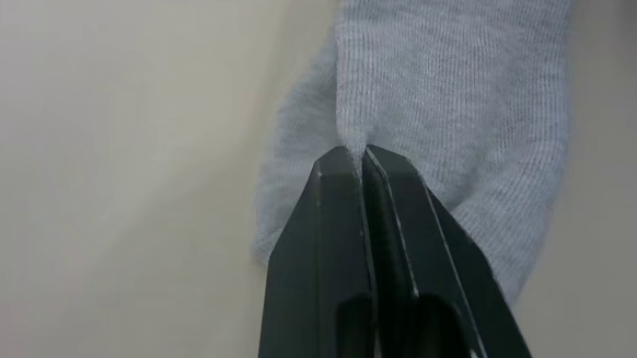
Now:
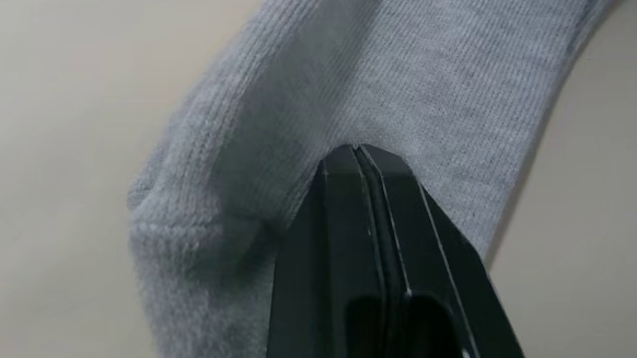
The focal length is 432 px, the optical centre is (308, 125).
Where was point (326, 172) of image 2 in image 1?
on the gripper
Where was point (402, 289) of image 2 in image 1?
on the gripper
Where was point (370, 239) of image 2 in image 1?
on the gripper
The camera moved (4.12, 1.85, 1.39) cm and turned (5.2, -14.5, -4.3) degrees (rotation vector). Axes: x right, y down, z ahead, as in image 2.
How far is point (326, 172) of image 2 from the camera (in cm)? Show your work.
Match in image 1: it moves with the camera, so can't triangulate
Depth by eye ≈ 7.0 cm
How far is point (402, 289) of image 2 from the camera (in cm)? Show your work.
Match in image 1: it moves with the camera, so can't triangulate
Depth by eye ≈ 5.7 cm
